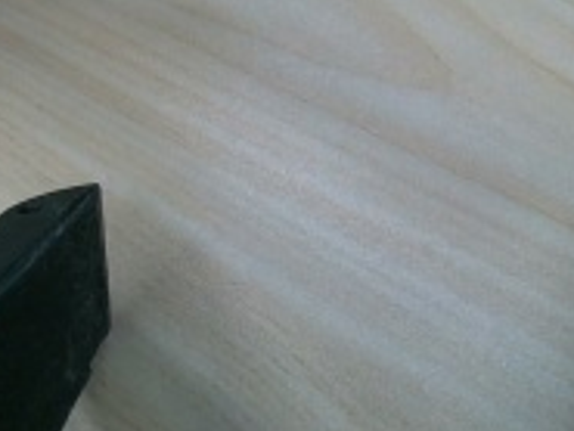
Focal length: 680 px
> Which one's further back, the surface at (51, 370) or the surface at (197, 4)?
surface at (197, 4)
> Which one's further back, the surface at (488, 88) or the surface at (97, 258)?
surface at (488, 88)
> Which one's further back, the surface at (69, 293) or the surface at (380, 35)?
surface at (380, 35)
> i need the depth for the surface at (243, 165)
Report lengths in cm. Digits only.
12
> So how far is the surface at (380, 35) from the surface at (488, 88), in cm? Digits only.
2
